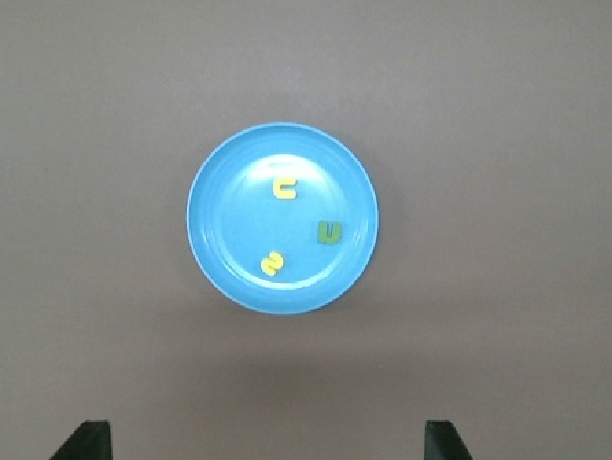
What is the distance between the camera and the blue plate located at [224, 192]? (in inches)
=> 22.1 in
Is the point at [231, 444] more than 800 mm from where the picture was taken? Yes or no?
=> no
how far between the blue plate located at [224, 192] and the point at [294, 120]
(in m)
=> 0.106 m
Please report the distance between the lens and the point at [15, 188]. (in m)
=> 0.571 m
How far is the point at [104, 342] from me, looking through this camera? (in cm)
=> 58.5 cm
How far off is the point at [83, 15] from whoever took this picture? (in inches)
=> 21.8 in
